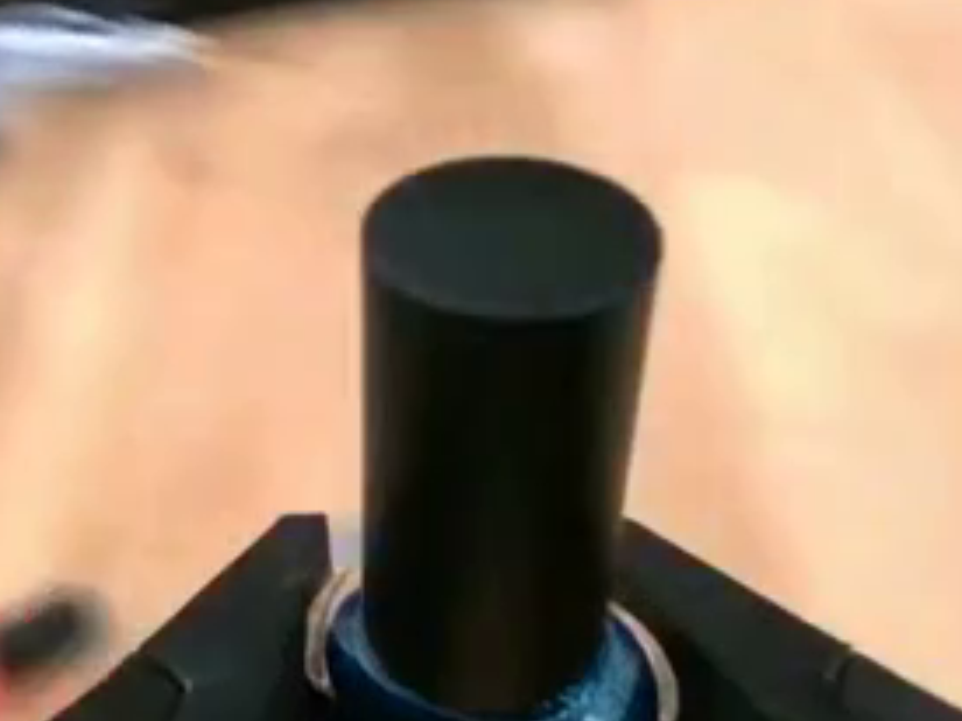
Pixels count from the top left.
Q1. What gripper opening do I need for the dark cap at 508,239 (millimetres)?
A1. 16

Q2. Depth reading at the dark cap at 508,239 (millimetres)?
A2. 66

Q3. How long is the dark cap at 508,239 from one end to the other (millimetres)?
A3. 36

